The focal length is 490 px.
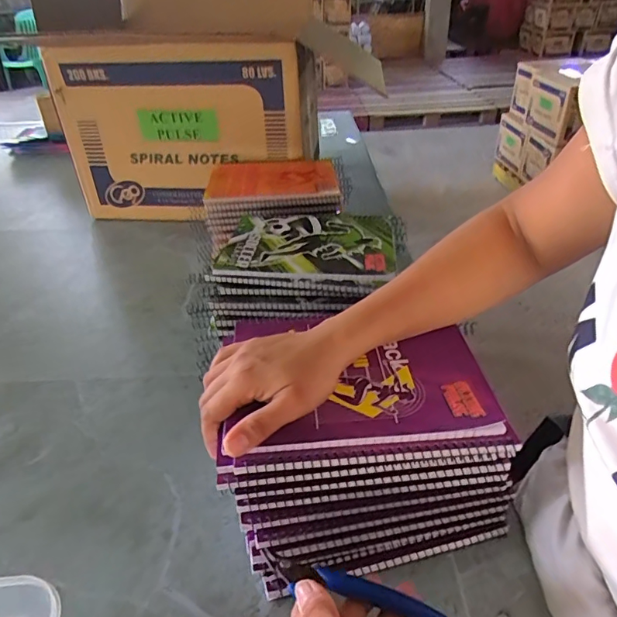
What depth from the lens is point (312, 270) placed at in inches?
20.64

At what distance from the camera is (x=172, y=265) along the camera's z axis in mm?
785

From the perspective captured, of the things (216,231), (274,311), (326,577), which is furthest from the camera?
(216,231)

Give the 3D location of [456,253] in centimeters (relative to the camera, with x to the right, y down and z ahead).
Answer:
(12.2, -4.5, 40.0)

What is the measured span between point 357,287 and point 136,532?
0.304m

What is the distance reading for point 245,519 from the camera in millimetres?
342

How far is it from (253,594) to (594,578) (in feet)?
0.768

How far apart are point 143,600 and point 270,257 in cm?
34.4

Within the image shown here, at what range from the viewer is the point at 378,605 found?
12.56 inches

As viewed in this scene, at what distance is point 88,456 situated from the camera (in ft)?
1.551

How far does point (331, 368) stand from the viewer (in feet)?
1.175

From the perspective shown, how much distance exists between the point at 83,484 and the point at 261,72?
24.95 inches

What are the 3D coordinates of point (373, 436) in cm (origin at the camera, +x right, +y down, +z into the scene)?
(4.5, 8.9, 33.6)

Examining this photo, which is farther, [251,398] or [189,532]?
[189,532]

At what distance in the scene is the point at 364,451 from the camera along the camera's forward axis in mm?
336

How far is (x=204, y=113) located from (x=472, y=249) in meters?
0.580

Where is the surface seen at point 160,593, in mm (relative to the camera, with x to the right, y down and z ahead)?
(-111, 214, 364)

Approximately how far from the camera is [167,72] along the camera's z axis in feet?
2.536

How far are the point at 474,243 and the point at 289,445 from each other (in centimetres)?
22.2

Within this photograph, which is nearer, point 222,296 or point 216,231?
point 222,296

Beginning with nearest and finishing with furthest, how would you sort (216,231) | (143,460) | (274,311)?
(143,460) < (274,311) < (216,231)

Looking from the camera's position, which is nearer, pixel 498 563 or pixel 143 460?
pixel 498 563

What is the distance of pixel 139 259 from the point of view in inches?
31.77
